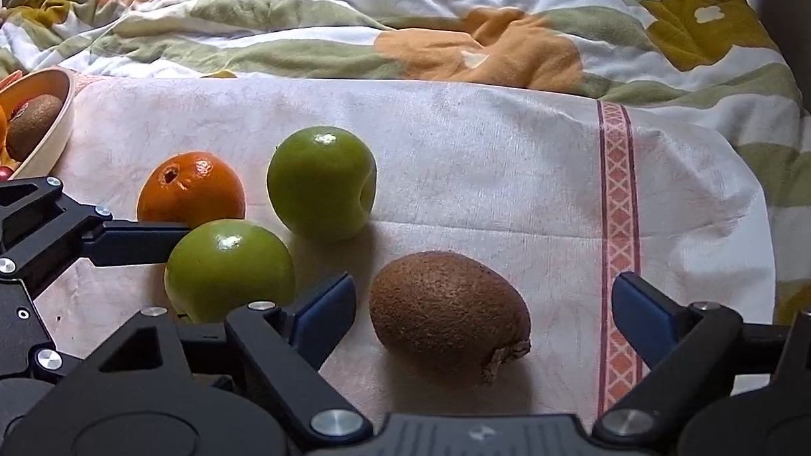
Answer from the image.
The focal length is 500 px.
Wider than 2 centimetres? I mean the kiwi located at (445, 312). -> yes
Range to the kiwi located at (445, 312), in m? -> Depth: 0.162 metres.
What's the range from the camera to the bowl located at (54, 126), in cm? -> It's roughly 25.7 centimetres from the lens.
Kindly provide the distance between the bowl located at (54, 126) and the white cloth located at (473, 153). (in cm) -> Close to 30.3 centimetres.
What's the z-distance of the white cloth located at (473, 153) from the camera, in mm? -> About 273 millimetres.
